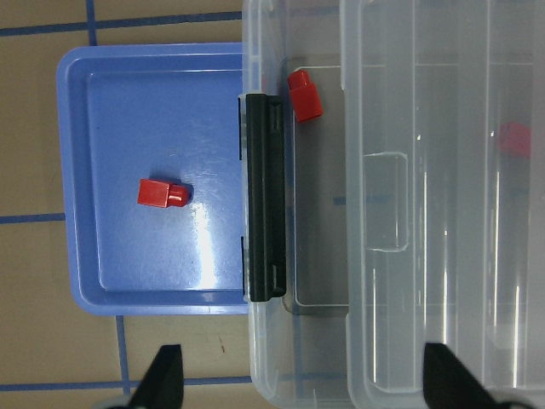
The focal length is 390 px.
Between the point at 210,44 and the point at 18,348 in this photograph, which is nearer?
the point at 210,44

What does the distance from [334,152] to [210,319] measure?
27.5 centimetres

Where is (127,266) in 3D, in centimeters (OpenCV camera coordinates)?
(-19.8, 8.3, 52.5)

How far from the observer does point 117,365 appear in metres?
0.54

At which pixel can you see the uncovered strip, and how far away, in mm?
(320, 170), 503 mm

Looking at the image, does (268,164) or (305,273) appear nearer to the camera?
(268,164)

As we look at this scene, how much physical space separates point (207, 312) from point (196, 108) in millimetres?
260

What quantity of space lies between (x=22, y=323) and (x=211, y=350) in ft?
0.86

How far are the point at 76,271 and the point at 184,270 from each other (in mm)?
134

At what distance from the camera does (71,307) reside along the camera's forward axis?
0.53 metres

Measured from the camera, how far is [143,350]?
21.15 inches

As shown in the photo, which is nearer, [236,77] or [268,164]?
[268,164]

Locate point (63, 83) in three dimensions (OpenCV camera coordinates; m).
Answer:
(-0.259, -0.146, 0.479)

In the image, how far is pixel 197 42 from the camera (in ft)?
1.63

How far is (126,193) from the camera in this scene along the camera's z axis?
515mm

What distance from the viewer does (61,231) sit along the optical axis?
523 millimetres

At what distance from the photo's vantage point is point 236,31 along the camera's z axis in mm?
493

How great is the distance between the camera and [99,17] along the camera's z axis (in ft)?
1.62
